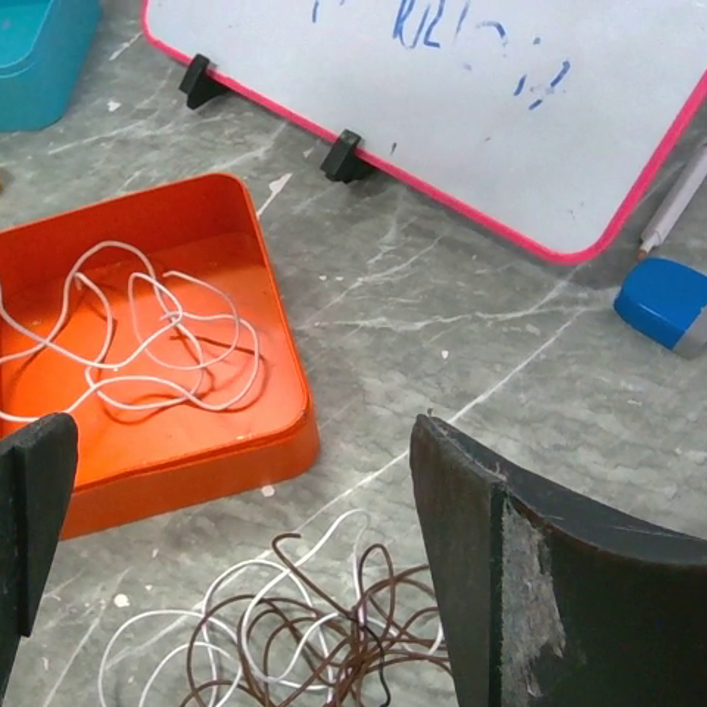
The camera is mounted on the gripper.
<question>Which is the closer of the blue eraser at column 673, row 302 and the orange tray at column 234, row 452 to the gripper's fingertips?</question>
<answer>orange tray</answer>
<question>For the orange tray at column 234, row 452 to reach the location of the marker at column 698, row 168, what distances along the camera's left/right, up/down and forward/back are needed? Give it in centimeters. Count left and up and forward as positive.</question>
<answer>(-29.4, 16.6, 9.9)</answer>
